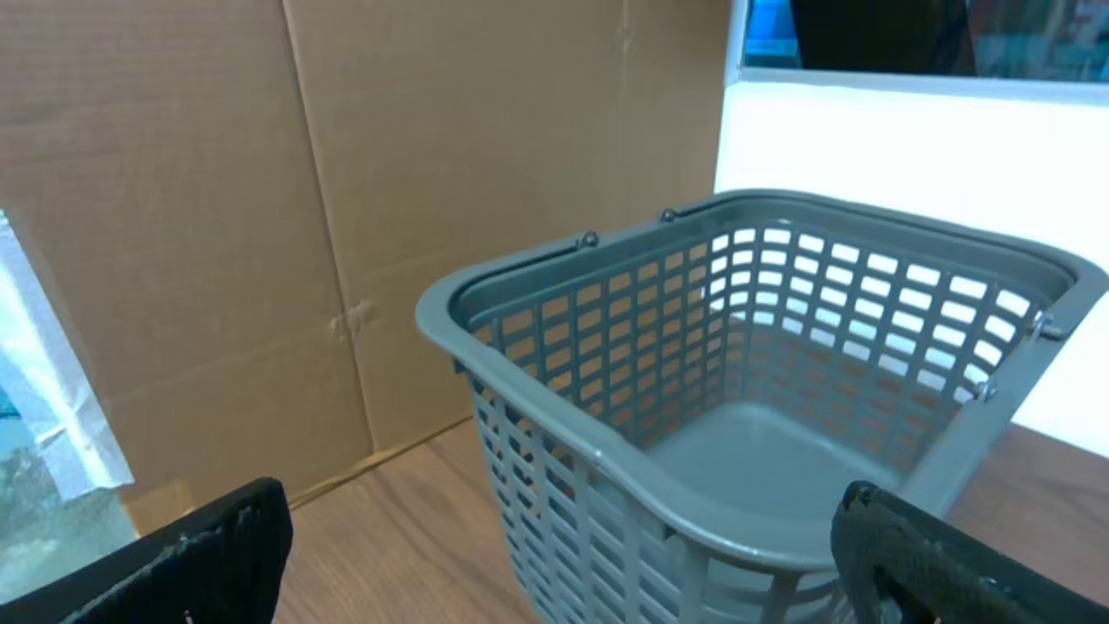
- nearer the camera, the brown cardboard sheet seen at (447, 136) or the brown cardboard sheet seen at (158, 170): the brown cardboard sheet seen at (158, 170)
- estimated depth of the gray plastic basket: 23.8 in
